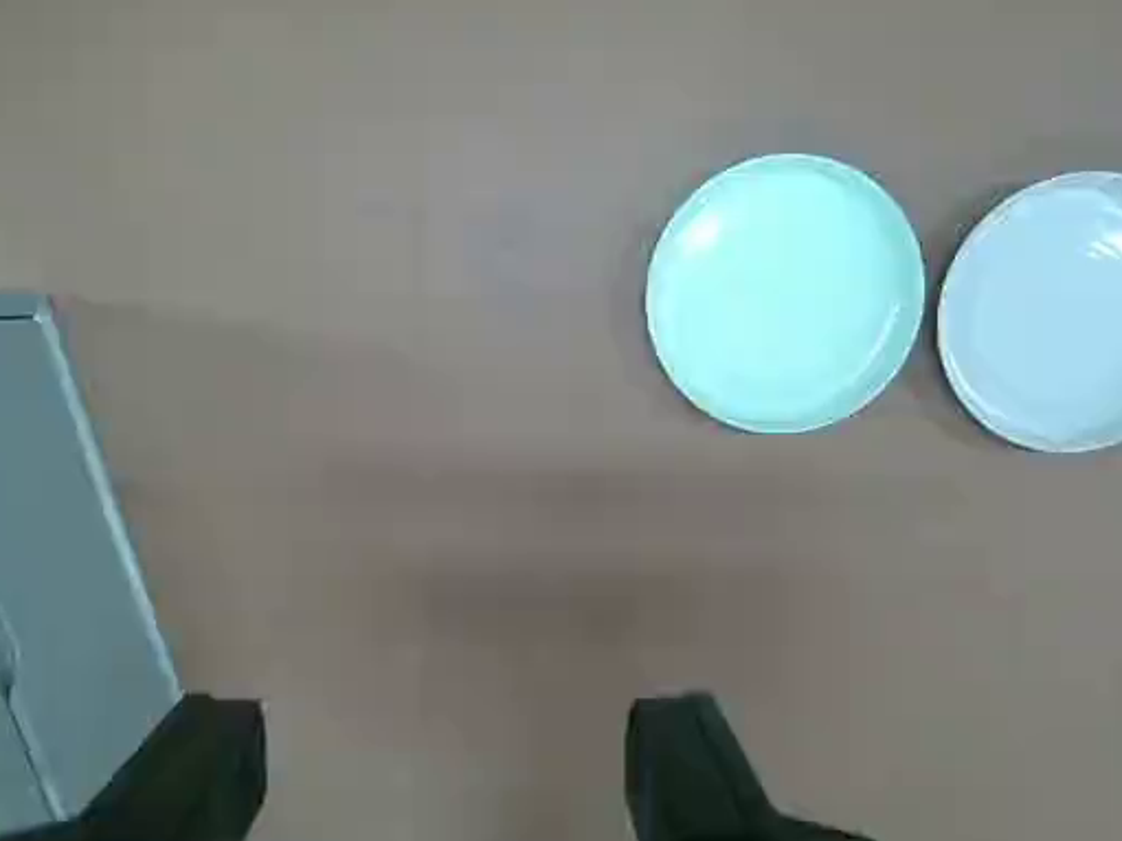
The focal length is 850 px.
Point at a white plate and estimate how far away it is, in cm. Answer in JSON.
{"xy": [1070, 312], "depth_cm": 57.6}
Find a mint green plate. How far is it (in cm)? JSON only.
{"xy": [784, 297], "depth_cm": 58.2}
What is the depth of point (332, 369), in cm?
60.1
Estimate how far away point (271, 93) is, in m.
0.575
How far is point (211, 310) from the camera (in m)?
0.598
